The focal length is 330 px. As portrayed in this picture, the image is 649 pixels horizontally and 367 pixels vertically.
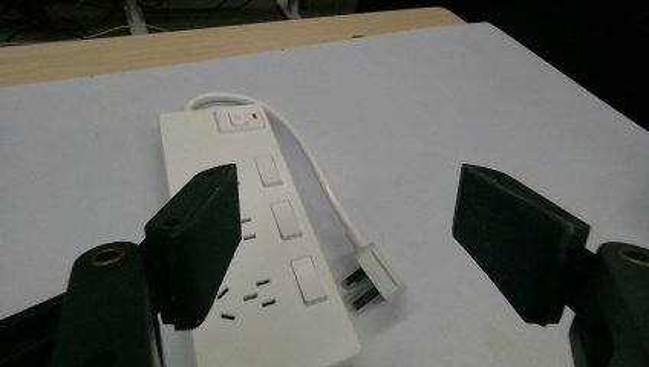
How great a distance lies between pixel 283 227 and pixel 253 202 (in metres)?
0.029

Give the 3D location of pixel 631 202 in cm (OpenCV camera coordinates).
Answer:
(31.6, 1.9, 34.0)

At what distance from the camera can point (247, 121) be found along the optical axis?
27.3 centimetres

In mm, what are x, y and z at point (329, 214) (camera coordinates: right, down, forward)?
(4, 25, 264)

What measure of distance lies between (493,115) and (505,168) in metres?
0.086

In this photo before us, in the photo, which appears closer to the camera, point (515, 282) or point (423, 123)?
point (515, 282)

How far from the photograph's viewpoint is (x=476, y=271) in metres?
0.254

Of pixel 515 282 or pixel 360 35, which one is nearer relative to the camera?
pixel 515 282

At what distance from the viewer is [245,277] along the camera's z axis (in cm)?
19.7

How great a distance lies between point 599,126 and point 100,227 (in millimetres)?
550

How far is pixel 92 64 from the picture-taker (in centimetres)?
35.3

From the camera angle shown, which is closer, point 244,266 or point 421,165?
point 244,266

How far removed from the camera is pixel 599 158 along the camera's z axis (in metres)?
0.377

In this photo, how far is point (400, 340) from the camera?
0.213 m

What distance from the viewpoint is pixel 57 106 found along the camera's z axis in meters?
0.283

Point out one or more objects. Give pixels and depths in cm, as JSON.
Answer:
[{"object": "strip", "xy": [264, 230], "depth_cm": 21.8}, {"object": "plug", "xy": [375, 277], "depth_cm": 20.4}]

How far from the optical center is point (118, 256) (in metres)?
0.069

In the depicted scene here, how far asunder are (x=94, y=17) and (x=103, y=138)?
1854 mm
